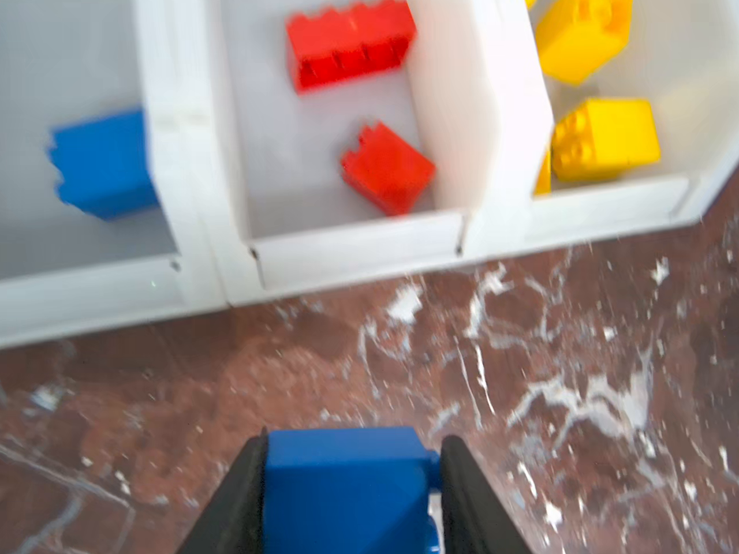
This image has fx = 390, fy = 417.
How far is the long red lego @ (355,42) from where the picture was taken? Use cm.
19.0 cm
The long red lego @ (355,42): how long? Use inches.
2.6 in
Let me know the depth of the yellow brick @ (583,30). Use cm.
20.1 cm
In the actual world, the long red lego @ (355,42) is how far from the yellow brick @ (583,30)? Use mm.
118 mm
